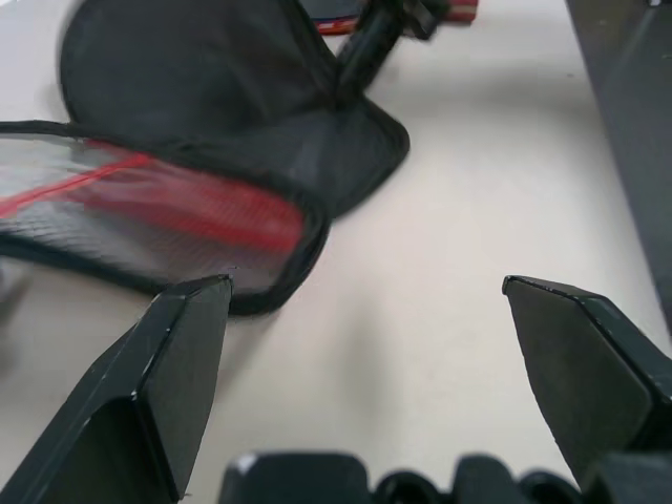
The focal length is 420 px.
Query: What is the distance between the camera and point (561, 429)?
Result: approx. 7.9 cm
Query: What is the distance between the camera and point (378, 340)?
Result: approx. 19.1 cm
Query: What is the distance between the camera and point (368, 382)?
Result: approx. 17.9 cm
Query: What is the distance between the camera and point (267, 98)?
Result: approx. 28.4 cm
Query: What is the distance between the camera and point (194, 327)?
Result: approx. 7.7 cm
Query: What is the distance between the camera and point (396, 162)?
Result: approx. 26.3 cm
